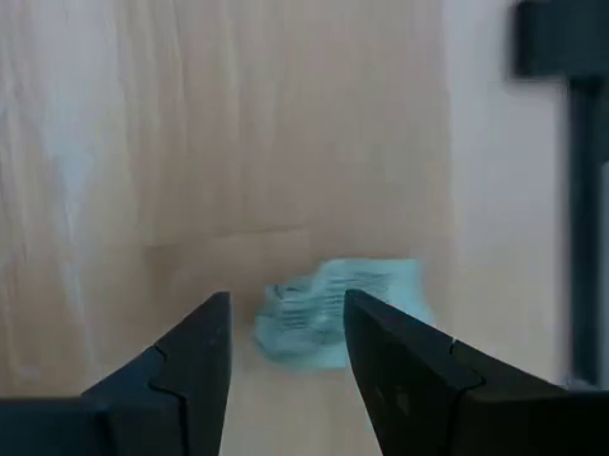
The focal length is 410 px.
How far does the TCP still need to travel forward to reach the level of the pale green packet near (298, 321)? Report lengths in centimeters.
1.0 centimeters
